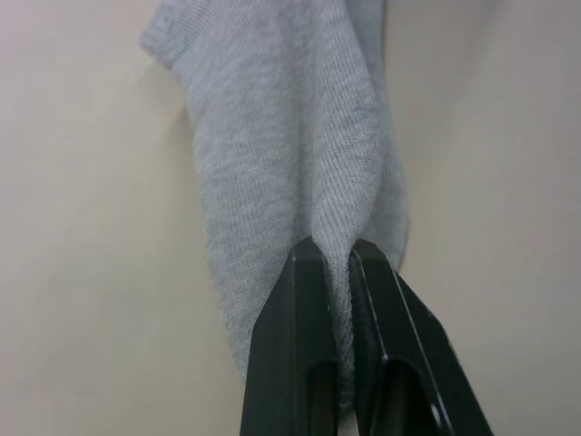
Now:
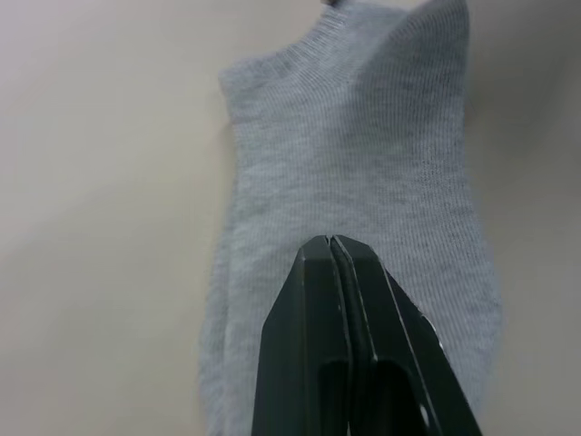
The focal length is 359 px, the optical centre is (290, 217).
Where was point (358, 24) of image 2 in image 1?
out of view
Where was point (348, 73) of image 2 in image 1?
out of view
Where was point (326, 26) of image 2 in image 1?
out of view
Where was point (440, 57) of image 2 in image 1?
out of view
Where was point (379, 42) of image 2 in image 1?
out of view
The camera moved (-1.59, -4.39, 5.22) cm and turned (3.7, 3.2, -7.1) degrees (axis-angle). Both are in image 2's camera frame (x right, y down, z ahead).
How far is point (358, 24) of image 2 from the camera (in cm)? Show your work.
In image 1: out of view, so can't triangulate
Estimated depth ≈ 12.9 cm
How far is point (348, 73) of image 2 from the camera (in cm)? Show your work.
In image 1: out of view, so can't triangulate
Estimated depth ≈ 11.7 cm
